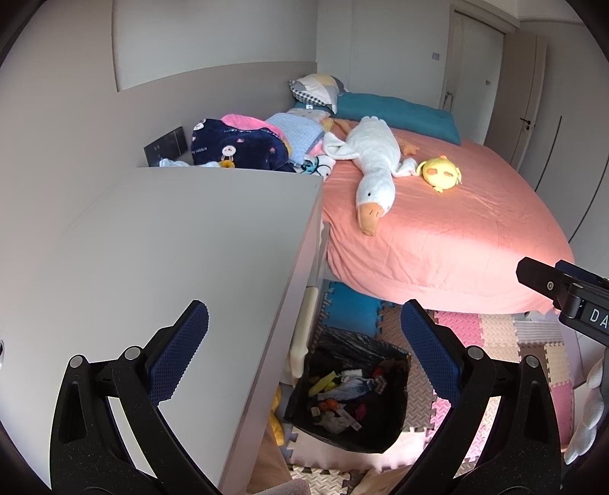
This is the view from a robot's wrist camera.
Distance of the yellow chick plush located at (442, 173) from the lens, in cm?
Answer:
approx. 91.7 cm
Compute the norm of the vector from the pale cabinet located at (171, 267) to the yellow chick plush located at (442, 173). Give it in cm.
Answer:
approx. 108.7 cm
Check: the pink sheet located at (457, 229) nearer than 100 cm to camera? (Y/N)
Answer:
Y
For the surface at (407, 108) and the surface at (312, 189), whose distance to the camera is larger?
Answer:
the surface at (407, 108)
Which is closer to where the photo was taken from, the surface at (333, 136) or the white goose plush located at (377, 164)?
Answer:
the white goose plush located at (377, 164)
